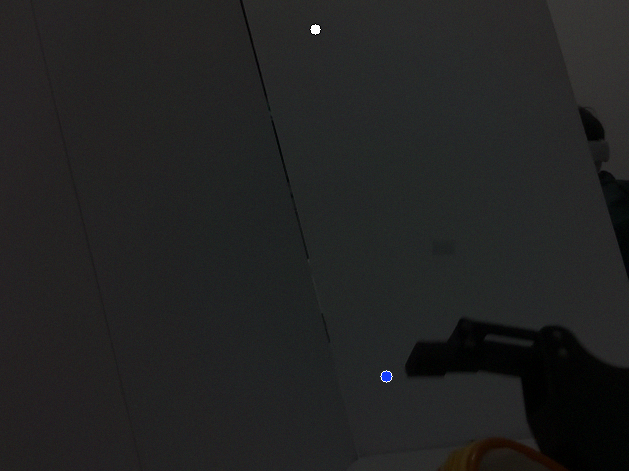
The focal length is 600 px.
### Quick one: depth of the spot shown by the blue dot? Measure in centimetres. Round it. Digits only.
85

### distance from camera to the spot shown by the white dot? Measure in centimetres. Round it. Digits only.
86

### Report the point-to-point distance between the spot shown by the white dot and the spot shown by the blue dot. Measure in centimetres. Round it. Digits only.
50

